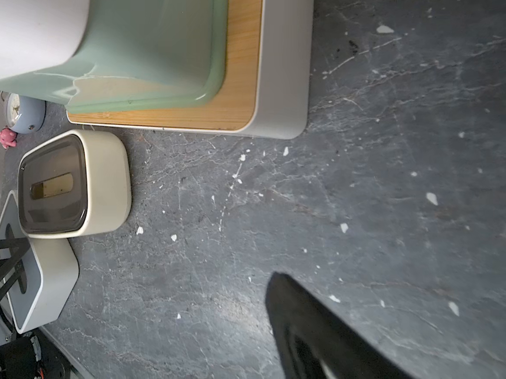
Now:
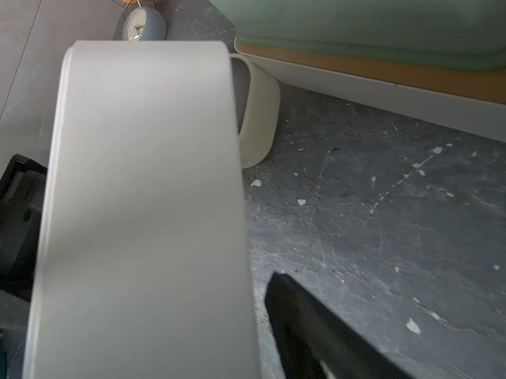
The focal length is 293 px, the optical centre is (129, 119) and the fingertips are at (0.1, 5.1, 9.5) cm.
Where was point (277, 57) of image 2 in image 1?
[95, 121]
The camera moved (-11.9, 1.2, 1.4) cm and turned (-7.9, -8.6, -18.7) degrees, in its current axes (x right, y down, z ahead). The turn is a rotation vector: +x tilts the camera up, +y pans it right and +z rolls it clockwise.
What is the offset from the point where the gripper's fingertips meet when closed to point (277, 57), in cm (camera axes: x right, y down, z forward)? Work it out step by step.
Match in image 1: (95, 121)
Lens distortion: small
Corrected for the turn = (95, 121) rotated by (7.9, 8.6, 18.7) degrees = (146, 77)
Parallax in x = 146 - 277 = -131 px
Pixels from centre = 146 - 129 = 17 px
Depth = (focal length * move right - pixels from centre * move ahead) / parallax = (293 * (-11.9) - 17 * 1.4) / (-131) = (-3486.7 - 23.8) / (-131) = -3510.5 / (-131) = 26.8 cm
Right of the camera ≈ 13.6 cm
Down from the camera ≈ -5.3 cm
From the fingertips = (right, down, depth) - fingertips = (13.6, -5.3, 26.8) - (0.1, 5.1, 9.5) = (13.5, -10.4, 17.3) cm
Between the fingers? no
